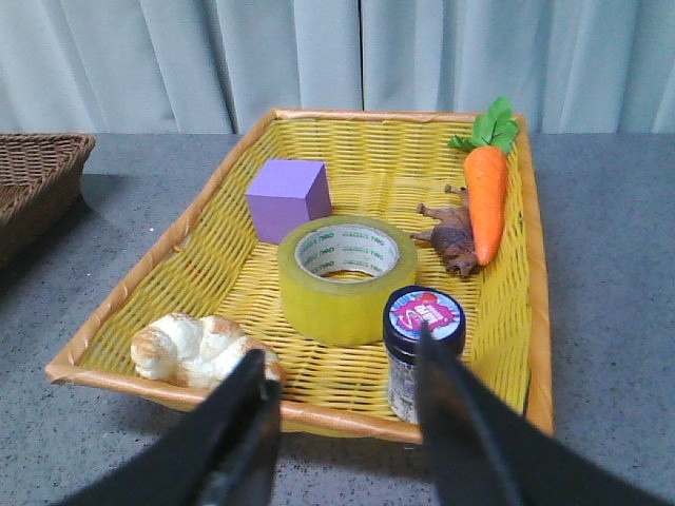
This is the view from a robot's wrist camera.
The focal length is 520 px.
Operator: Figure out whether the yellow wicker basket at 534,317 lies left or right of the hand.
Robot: Right
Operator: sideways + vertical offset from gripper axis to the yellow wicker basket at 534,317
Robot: Right: 4.8 inches; down: 3.6 inches
